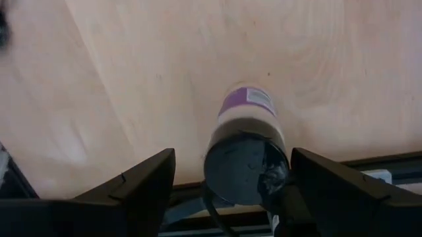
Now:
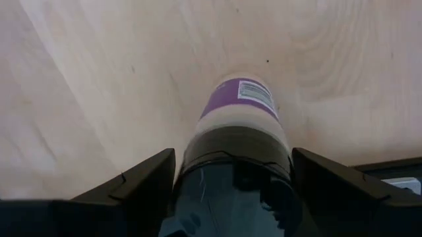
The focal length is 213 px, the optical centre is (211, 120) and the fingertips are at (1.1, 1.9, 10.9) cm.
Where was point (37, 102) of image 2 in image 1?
[76, 101]
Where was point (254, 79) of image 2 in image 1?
[259, 88]
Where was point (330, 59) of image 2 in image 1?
[318, 74]
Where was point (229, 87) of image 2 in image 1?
[239, 93]
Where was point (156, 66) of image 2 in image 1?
[179, 75]
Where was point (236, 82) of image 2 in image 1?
[244, 90]
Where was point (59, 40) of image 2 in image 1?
[102, 53]
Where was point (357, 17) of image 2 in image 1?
[337, 43]
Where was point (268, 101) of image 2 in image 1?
[270, 106]
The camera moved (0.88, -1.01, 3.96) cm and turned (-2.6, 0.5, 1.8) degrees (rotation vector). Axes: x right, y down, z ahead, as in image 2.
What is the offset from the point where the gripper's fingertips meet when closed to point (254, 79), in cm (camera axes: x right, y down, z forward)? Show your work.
Match in image 1: (259, 88)
Lens distortion: small
Without the rotation = (259, 88) rotated by (2.6, -0.5, -1.8) degrees = (256, 77)
Parallax in x = 256 - 254 = 2 px, too small to triangulate
Estimated depth ≈ 15.2 cm
Right of the camera = (x - centre x) · depth / focal length = (254 - 211) · 15.2 / 213 = 3.1 cm
Down from the camera = (y - centre y) · depth / focal length = (79 - 120) · 15.2 / 213 = -2.9 cm
From the fingertips = (right, down, depth) - fingertips = (3.1, -2.9, 15.2) - (1.1, 1.9, 10.9) = (2.0, -4.8, 4.3) cm
Between the fingers? no
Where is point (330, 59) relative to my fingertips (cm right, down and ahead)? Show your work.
Match in image 1: (318, 74)
Lens distortion: small
Without the rotation = (318, 74) rotated by (2.6, -0.5, -1.8) degrees = (315, 61)
Parallax in x = 315 - 330 = -15 px
Pixels from centre = 315 - 211 = 104 px
Depth = (focal length · move right - pixels from centre · move ahead) / parallax = (213 · 0.88 - 104 · 3.96) / (-15) = (187.44 - 411.84) / (-15) = -224.4 / (-15) = 15.0 cm
Right of the camera = (x - centre x) · depth / focal length = (330 - 211) · 15.0 / 213 = 8.4 cm
Down from the camera = (y - centre y) · depth / focal length = (59 - 120) · 15.0 / 213 = -4.3 cm
From the fingertips = (right, down, depth) - fingertips = (8.4, -4.3, 15.0) - (1.1, 1.9, 10.9) = (7.3, -6.2, 4.1) cm
Between the fingers? no
